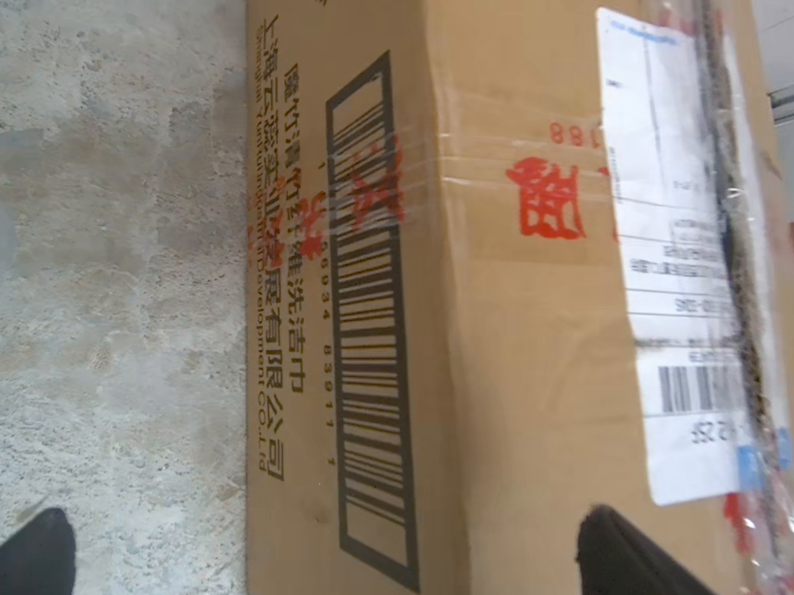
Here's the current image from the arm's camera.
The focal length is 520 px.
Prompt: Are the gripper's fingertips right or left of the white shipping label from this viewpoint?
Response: left

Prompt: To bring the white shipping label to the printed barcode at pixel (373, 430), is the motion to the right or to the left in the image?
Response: left

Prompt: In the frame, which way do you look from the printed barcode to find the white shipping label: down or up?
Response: up

